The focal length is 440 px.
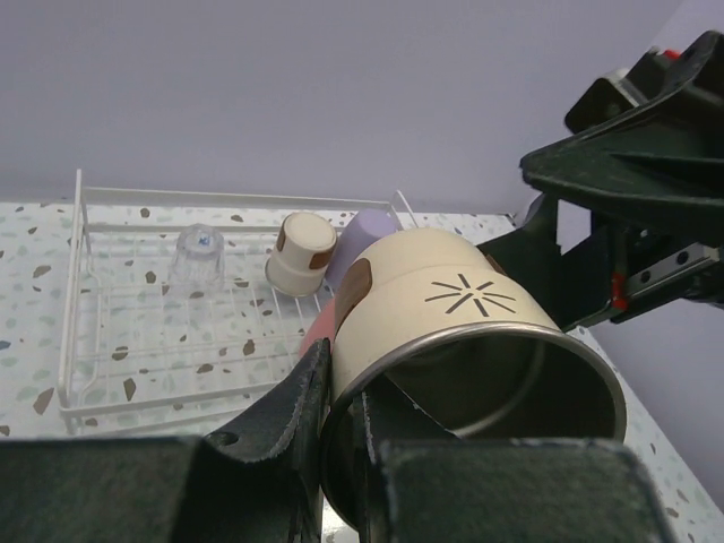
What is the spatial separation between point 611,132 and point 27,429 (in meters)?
0.516

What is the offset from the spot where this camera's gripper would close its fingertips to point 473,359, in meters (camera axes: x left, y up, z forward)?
(-0.046, -0.006, 0.012)

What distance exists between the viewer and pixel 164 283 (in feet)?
1.838

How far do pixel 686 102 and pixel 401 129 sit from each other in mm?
578

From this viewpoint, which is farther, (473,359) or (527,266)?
(527,266)

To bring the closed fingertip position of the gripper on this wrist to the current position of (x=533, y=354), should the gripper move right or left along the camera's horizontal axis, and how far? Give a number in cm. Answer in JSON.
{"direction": "right", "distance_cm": 6.3}

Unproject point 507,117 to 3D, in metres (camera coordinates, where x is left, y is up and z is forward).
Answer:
(-0.245, 0.281, 0.780)

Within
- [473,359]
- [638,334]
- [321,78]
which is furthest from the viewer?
[638,334]

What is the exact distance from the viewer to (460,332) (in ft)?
0.314

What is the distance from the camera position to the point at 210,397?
0.483m

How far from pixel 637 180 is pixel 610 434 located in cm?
9.3

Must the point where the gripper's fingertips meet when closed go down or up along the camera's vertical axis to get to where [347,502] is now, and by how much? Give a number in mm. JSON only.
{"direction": "down", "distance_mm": 36}

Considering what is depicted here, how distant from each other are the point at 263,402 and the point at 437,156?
759 mm

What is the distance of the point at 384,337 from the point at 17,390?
480 mm

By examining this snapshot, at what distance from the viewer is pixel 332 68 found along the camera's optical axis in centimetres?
60.4

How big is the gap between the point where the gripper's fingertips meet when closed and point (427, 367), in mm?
35

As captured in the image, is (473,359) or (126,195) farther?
(126,195)

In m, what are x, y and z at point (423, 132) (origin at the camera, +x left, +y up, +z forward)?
(-0.092, 0.240, 0.745)

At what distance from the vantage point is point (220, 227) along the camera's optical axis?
2.122 ft

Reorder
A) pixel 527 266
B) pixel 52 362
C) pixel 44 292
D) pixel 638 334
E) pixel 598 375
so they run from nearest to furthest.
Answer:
pixel 598 375 → pixel 527 266 → pixel 52 362 → pixel 44 292 → pixel 638 334

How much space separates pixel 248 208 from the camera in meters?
0.704

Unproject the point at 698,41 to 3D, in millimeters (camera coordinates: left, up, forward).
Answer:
(-146, 104, 194)

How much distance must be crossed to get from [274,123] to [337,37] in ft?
0.485

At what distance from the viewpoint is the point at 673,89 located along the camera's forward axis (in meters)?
0.176

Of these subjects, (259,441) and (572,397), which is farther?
(572,397)

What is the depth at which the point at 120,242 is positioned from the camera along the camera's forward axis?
57.7cm

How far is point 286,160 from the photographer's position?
0.694 metres
